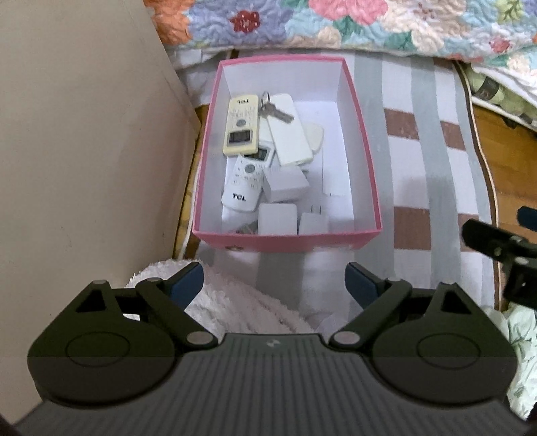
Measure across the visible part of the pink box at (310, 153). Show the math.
Real size ≈ 20.5 cm
Edges: (201, 153), (370, 153)
Size in pixels = 370 − 201 = 169 px
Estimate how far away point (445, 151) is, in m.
0.382
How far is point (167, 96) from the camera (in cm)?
30.9
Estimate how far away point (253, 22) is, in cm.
30.9
